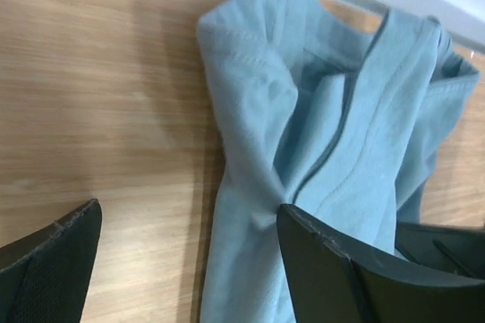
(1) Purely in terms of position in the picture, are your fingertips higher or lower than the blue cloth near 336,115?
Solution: lower
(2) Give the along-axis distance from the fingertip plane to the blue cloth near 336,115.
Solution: 5.2 centimetres
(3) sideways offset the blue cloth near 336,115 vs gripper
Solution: 7.4 centimetres to the right
